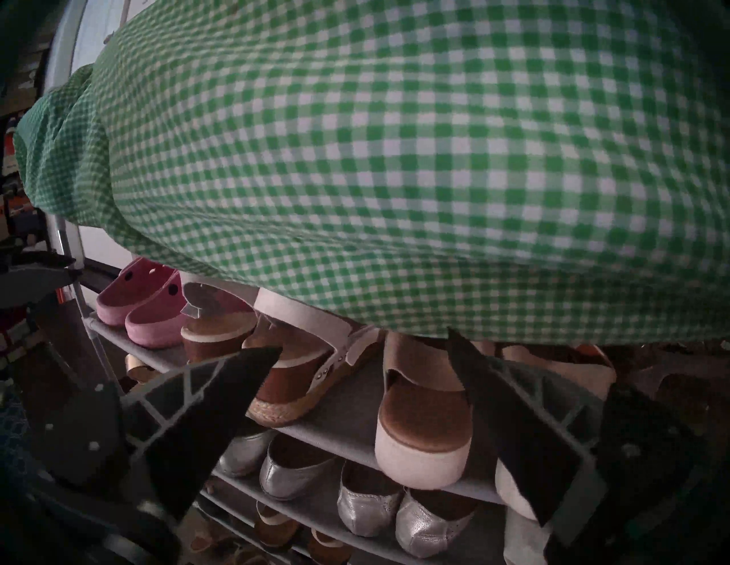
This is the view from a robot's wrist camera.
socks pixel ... Can't see any socks
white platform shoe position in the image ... (424, 434)
